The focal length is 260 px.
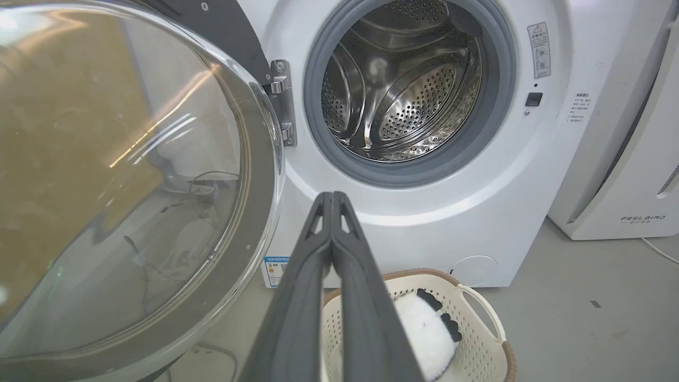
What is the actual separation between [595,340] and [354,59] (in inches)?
35.00

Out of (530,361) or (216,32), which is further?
(530,361)

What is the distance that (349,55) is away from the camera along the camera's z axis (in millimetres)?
717

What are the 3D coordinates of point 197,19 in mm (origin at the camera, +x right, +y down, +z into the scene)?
(-132, -157, 238)

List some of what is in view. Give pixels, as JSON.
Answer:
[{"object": "door", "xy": [122, 175]}]

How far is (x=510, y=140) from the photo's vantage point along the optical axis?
0.448 metres

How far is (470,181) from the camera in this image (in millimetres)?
490

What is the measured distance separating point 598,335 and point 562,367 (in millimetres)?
140

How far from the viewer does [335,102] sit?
0.774 m

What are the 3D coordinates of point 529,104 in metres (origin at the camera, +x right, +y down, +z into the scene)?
(0.315, -0.133, 0.413)

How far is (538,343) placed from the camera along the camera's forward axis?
0.534m

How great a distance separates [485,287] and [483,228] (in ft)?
0.774

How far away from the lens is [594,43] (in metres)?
0.347

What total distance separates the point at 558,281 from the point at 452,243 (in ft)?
1.258

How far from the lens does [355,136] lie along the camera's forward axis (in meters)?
0.840

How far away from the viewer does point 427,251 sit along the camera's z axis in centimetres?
56.2

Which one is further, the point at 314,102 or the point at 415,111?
the point at 415,111

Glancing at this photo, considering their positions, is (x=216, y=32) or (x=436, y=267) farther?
(x=436, y=267)
